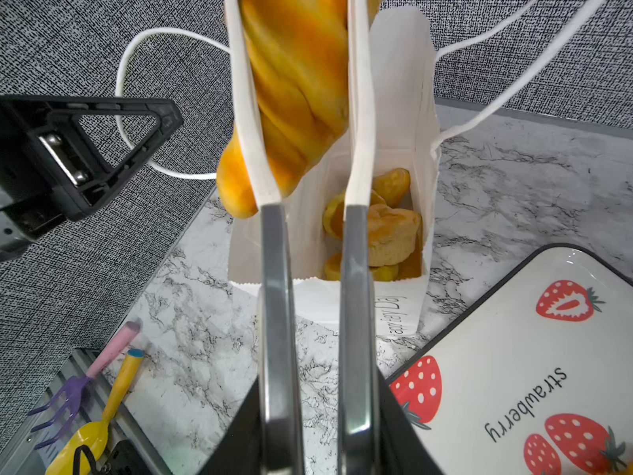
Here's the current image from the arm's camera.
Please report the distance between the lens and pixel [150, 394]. about 453 millimetres
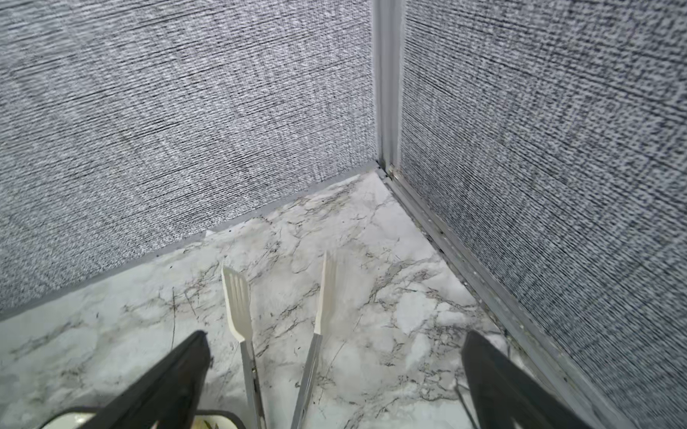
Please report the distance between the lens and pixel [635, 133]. about 186 millimetres
